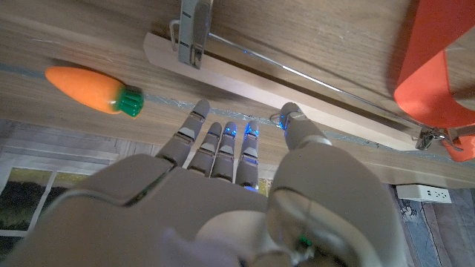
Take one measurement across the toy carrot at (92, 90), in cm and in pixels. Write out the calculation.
Real size ≈ 3.8 cm
Opposite edges: (87, 106), (100, 73)
Size in pixels = √((100 - 87)² + (106 - 73)²) = 35 px
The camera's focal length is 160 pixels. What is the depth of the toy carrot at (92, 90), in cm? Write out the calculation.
Distance from the camera = focal length · real size / size in pixels = 160 · 3.8 / 35 = 17.4 cm
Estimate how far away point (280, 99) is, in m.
0.173
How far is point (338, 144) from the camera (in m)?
0.322
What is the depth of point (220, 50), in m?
0.150
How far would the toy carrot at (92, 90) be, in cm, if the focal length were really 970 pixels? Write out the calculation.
Distance from the camera = focal length · real size / size in pixels = 970 · 3.8 / 35 = 105.3 cm
